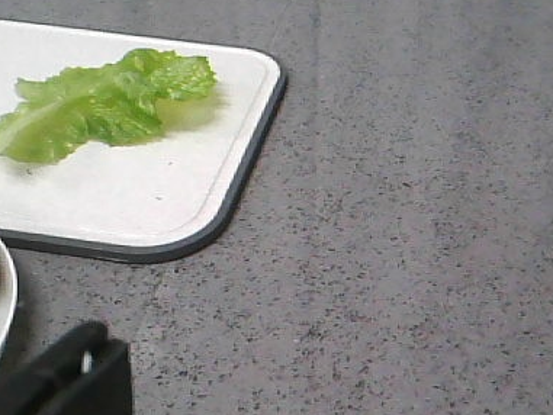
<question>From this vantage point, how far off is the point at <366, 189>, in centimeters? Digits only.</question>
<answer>43.7</answer>
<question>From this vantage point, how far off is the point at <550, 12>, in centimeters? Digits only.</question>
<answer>64.5</answer>
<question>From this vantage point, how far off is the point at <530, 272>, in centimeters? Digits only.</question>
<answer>38.0</answer>
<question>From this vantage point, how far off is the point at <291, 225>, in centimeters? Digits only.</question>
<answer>41.1</answer>
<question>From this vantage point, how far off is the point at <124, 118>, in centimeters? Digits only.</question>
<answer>46.7</answer>
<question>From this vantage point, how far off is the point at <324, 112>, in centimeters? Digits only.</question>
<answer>50.6</answer>
